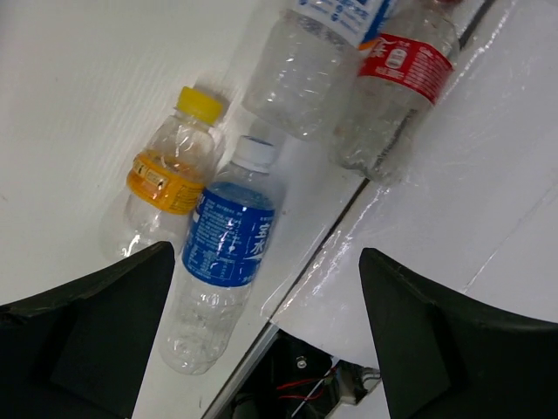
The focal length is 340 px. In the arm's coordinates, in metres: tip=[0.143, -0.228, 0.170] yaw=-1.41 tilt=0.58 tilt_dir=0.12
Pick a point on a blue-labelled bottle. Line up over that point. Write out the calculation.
Blue-labelled bottle: at (237, 209)
Where the gripper would land: (268, 178)
Offset right in the image ≈ -0.021 m
Offset up in the image ≈ -0.013 m
Image right, in the arm's axes = (cos(yaw), sin(yaw)) = (cos(-1.41), sin(-1.41)) = (0.160, -0.987)
Image up, in the arm's axes = (-sin(yaw), cos(yaw)) = (0.987, 0.160)
Move = offset right × image right + offset up × image up = -0.021 × (0.160, -0.987) + (-0.013) × (0.987, 0.160) = (-0.016, 0.019) m
Goal = tip + move = (0.143, -0.228) + (-0.016, 0.019) = (0.127, -0.209) m
Length of the move = √((-0.016)² + 0.019²) = 0.025 m
Lined up before the move (within 0.02 m)? 0.025 ≥ 0.02, so no
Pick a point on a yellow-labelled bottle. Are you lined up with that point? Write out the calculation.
Yellow-labelled bottle: at (171, 172)
Where the gripper would land: (268, 178)
Offset right in the image ≈ -0.070 m
Offset up in the image ≈ 0.014 m
Image right, in the arm's axes = (cos(yaw), sin(yaw)) = (cos(-1.41), sin(-1.41)) = (0.160, -0.987)
Image up, in the arm's axes = (-sin(yaw), cos(yaw)) = (0.987, 0.160)
Move = offset right × image right + offset up × image up = -0.070 × (0.160, -0.987) + 0.014 × (0.987, 0.160) = (0.003, 0.071) m
Goal = tip + move = (0.143, -0.228) + (0.003, 0.071) = (0.146, -0.157) m
Length of the move = √(0.003² + 0.071²) = 0.071 m
Lined up (within 0.02 m)? 0.071 ≥ 0.02, so no
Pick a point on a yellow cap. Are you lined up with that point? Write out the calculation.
Yellow cap: at (194, 102)
Where the gripper would land: (268, 178)
Offset right in the image ≈ -0.052 m
Offset up in the image ≈ 0.062 m
Image right, in the arm's axes = (cos(yaw), sin(yaw)) = (cos(-1.41), sin(-1.41)) = (0.160, -0.987)
Image up, in the arm's axes = (-sin(yaw), cos(yaw)) = (0.987, 0.160)
Move = offset right × image right + offset up × image up = -0.052 × (0.160, -0.987) + 0.062 × (0.987, 0.160) = (0.053, 0.061) m
Goal = tip + move = (0.143, -0.228) + (0.053, 0.061) = (0.196, -0.167) m
Length of the move = √(0.053² + 0.061²) = 0.081 m
Lined up (within 0.02 m)? 0.081 ≥ 0.02, so no
